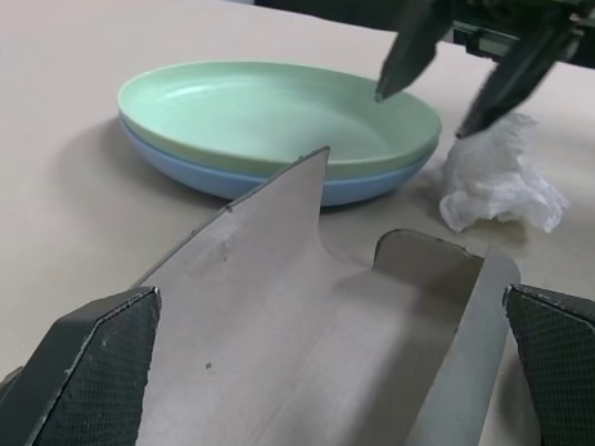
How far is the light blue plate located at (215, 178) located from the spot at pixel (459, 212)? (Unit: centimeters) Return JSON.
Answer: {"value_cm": 13}
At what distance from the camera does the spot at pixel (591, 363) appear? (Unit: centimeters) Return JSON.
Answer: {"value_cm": 7}
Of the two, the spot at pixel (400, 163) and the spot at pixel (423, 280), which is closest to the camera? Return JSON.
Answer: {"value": "spot at pixel (423, 280)"}
